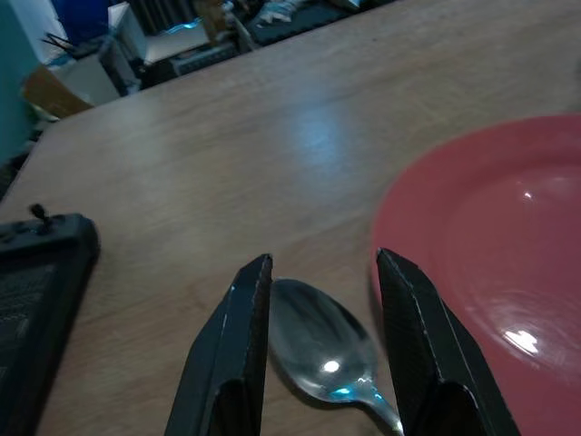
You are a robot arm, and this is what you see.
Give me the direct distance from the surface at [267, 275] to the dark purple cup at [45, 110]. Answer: No dark purple cup in view, so I can't say.
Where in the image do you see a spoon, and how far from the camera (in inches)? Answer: [322, 349], 6.6 inches
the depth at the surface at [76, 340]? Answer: Looks like 9.1 inches.
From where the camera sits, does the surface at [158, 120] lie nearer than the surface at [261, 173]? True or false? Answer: false
